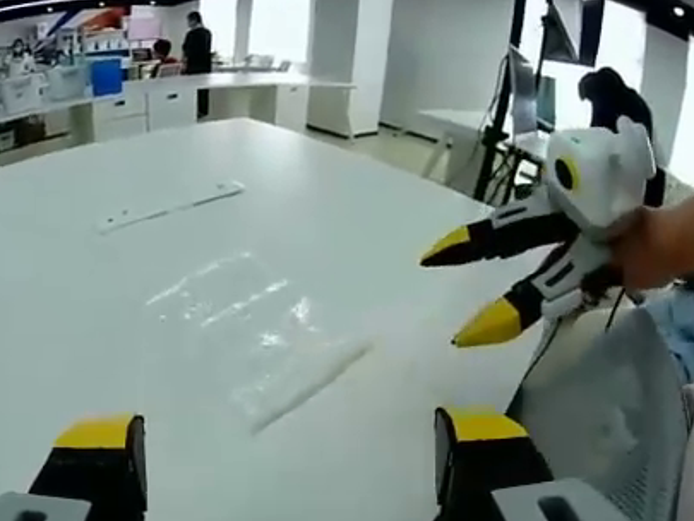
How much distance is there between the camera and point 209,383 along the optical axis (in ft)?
0.980

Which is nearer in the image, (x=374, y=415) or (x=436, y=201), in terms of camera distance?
(x=374, y=415)

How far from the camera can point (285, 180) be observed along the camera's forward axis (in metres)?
0.742

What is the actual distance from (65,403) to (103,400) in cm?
3.8

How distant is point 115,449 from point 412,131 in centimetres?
512.6

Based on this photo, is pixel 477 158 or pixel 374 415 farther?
pixel 477 158

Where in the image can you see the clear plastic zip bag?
[251, 333]

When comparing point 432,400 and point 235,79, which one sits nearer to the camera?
point 432,400

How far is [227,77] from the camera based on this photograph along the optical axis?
2.950 m

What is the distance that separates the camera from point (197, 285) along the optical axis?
412 mm

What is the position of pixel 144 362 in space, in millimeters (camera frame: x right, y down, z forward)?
(-189, 100, 297)

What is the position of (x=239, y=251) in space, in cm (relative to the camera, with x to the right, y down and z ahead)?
(-15.0, -1.3, 48.9)

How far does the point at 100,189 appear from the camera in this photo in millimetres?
592

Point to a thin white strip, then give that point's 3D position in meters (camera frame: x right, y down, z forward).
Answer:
(170, 204), at (-0.308, -0.098, 0.577)

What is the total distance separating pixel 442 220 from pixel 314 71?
4182 millimetres

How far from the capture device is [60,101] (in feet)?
5.280

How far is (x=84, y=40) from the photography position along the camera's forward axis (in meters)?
4.149

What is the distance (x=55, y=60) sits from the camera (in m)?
3.681

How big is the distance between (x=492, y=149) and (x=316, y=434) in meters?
0.932
